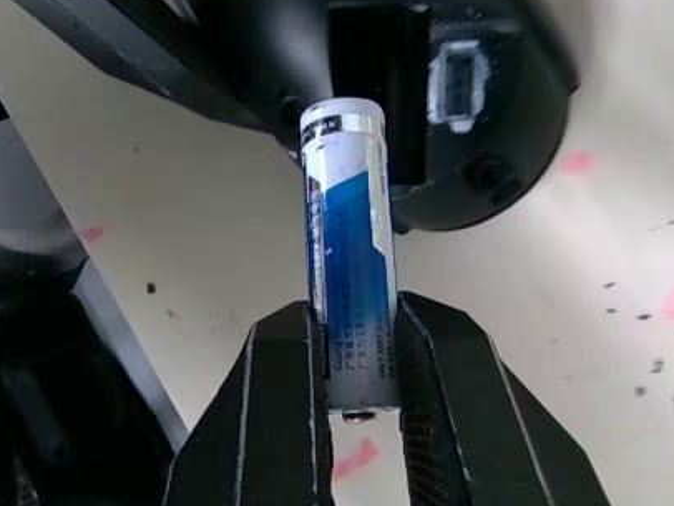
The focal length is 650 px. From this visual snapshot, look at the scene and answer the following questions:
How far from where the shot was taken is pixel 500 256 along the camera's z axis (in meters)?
0.150

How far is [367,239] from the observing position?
0.300ft

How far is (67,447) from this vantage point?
1.013 feet

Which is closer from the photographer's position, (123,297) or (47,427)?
(123,297)

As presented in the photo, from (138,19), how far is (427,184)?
6.9 centimetres

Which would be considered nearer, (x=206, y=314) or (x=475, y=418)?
(x=475, y=418)

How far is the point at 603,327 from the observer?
0.145 meters

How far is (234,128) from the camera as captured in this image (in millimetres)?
169

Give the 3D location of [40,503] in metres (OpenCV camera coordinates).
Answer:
(-0.144, 0.121, 0.295)

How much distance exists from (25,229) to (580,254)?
0.299 meters

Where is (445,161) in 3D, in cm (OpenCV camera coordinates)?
(2.2, -1.9, 13.7)

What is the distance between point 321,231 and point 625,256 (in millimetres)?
80

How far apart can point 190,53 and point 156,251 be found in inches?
2.52

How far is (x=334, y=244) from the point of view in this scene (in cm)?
9.2

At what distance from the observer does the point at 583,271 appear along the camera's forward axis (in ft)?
0.477

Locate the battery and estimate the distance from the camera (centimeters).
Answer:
(349, 266), 9.1 centimeters

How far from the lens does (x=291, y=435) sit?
2.56 inches

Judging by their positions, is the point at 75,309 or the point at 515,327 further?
the point at 75,309
